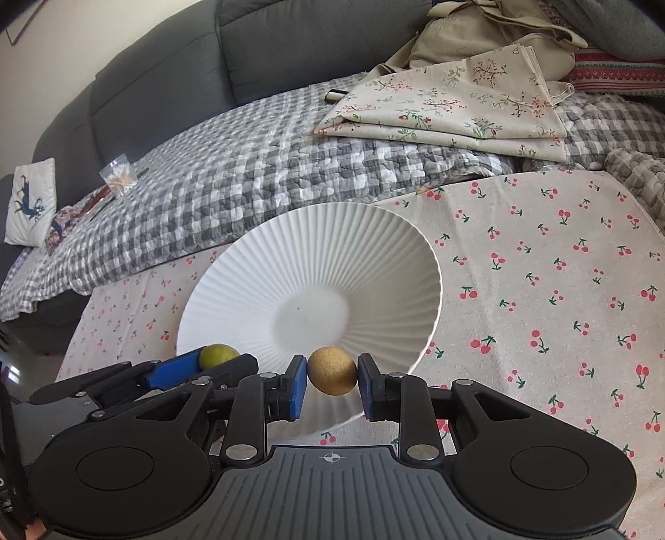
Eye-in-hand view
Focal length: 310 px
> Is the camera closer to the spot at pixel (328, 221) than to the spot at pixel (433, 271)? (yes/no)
no
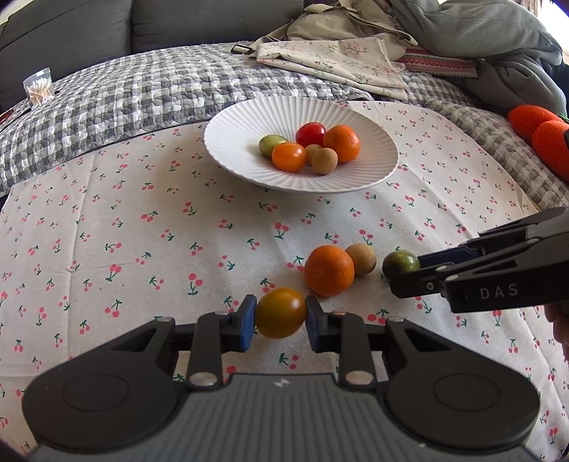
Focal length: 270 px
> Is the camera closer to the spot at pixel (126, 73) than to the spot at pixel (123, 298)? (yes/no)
no
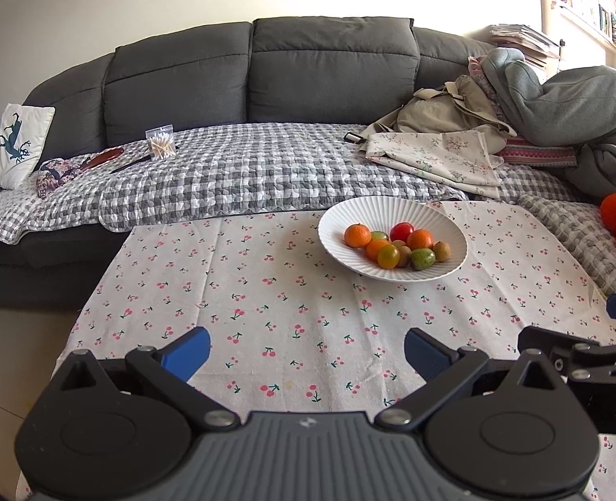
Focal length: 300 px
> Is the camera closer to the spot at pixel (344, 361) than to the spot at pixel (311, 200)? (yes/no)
yes
